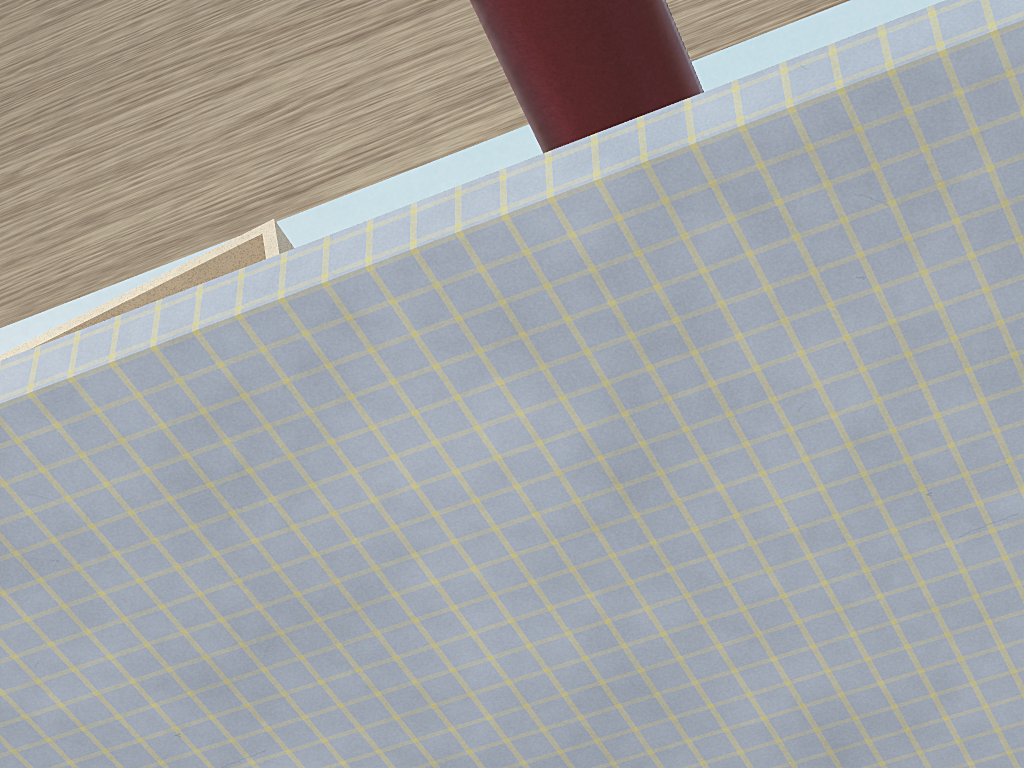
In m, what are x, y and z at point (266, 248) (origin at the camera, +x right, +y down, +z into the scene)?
(-0.160, -0.089, 1.527)

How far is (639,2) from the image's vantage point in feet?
3.341

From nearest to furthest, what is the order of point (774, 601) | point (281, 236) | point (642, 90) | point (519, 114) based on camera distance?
point (774, 601)
point (642, 90)
point (281, 236)
point (519, 114)

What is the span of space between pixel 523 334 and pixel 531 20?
37.2 centimetres

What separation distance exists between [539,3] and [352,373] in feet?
1.210

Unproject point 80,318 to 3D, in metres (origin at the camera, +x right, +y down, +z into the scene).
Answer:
(-0.289, -0.044, 1.568)

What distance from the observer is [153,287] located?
61.20 inches

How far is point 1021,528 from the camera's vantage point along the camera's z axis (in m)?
0.723

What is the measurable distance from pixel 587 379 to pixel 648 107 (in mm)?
386

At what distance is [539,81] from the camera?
1032 millimetres

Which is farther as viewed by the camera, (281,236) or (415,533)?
(281,236)

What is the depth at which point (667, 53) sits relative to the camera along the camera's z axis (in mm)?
1041

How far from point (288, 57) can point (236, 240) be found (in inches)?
86.46

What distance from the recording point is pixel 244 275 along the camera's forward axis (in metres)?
0.668

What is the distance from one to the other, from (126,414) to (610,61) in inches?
15.84

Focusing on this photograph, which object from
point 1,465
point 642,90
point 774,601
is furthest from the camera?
point 642,90

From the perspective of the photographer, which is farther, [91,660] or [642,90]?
[642,90]

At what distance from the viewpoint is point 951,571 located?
2.415 feet

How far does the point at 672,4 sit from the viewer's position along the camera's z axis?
3.331 m

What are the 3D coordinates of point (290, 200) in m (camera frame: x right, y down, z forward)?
(-0.324, -0.268, 3.420)

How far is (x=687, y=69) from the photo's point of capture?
1.057 m

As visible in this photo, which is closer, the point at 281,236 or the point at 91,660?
the point at 91,660

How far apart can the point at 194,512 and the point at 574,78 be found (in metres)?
0.379
